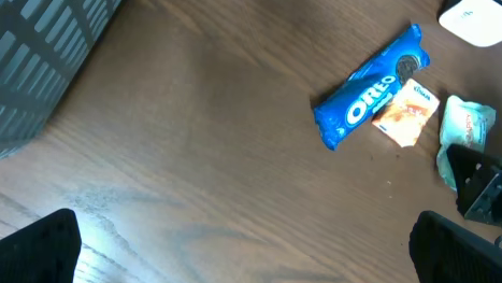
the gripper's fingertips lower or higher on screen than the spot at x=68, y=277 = higher
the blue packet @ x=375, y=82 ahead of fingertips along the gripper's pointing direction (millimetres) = 314
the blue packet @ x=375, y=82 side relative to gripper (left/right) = right
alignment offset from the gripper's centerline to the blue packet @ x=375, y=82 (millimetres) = right 157 and down 84
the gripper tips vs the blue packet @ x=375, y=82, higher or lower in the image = lower
